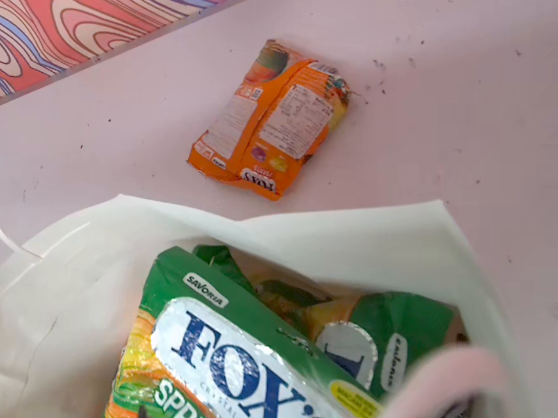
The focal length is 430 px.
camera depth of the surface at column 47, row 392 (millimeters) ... 234
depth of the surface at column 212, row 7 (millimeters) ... 616
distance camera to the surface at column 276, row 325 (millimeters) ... 188
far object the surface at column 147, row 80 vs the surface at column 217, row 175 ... surface at column 147, row 80
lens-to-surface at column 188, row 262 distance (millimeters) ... 200
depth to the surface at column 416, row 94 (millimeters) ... 455
